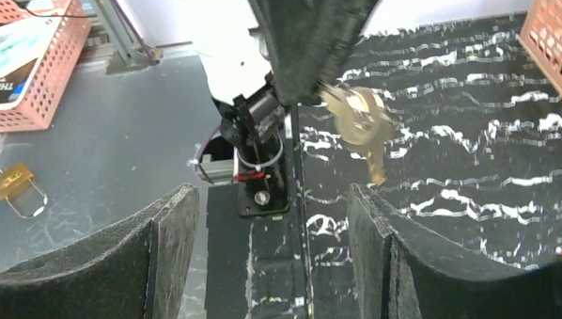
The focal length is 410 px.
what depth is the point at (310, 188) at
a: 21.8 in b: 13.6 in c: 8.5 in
a
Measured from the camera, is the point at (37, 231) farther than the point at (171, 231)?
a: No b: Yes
b
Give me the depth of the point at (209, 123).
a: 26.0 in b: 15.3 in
a
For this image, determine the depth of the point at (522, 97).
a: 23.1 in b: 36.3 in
a
